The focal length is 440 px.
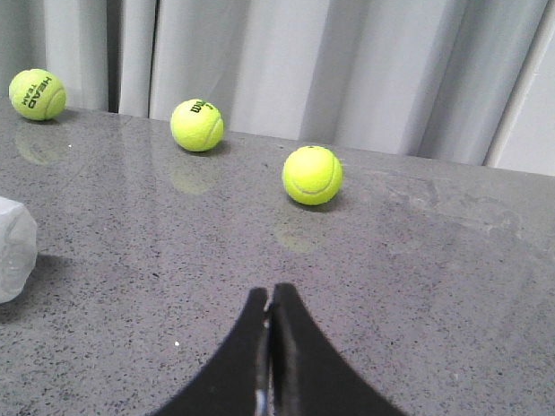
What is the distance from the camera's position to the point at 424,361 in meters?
0.322

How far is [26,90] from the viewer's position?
1.824 feet

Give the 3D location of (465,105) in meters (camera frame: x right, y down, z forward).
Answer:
(0.284, -0.155, 0.673)

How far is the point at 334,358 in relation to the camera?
0.080 m

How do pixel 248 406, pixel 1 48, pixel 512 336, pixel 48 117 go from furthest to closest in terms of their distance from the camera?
pixel 1 48 > pixel 48 117 > pixel 512 336 > pixel 248 406

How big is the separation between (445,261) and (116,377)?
320 millimetres

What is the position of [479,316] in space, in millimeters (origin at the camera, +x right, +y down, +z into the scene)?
(169, 90, 377)

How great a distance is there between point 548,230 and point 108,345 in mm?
503

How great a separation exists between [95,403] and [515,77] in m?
0.666

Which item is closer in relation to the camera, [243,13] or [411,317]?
[411,317]

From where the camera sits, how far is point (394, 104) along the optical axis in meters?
0.664

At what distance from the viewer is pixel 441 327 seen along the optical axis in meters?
0.356

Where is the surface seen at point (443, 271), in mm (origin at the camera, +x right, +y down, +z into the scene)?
(158, 60, 427)

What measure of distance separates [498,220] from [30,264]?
19.69 inches

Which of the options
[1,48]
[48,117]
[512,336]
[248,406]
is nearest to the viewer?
[248,406]

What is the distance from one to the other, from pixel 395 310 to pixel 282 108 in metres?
0.392

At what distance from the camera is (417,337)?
34.3 cm

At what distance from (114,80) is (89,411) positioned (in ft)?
1.743

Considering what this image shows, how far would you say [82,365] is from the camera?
0.901 ft

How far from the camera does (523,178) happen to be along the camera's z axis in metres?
0.684

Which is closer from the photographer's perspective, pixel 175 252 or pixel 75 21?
pixel 175 252

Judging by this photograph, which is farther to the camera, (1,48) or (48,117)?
(1,48)

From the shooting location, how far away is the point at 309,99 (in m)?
0.651
